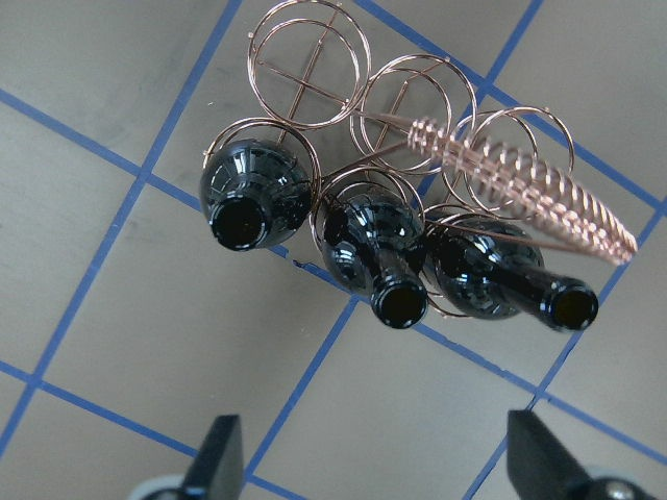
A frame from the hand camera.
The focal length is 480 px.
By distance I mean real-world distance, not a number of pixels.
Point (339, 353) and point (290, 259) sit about 11.3 centimeters from each other.
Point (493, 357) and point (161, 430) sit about 36.3 centimeters from each other.
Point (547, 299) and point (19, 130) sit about 45.8 centimeters from each other.
